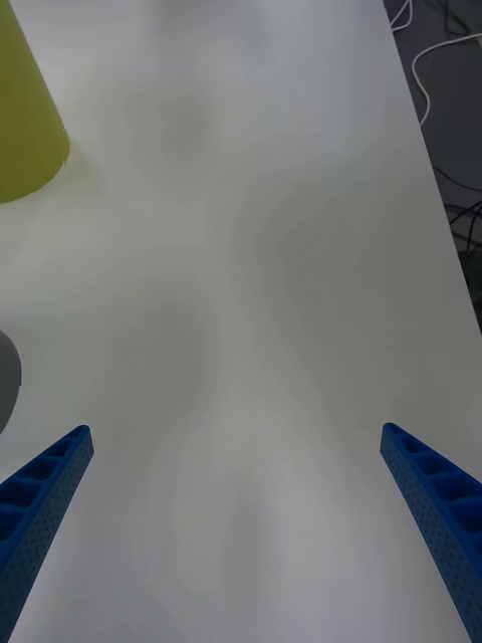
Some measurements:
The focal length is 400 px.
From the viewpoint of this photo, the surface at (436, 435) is 33.5cm away.
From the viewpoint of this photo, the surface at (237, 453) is 34.2cm away.
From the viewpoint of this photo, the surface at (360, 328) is 38.0cm away.
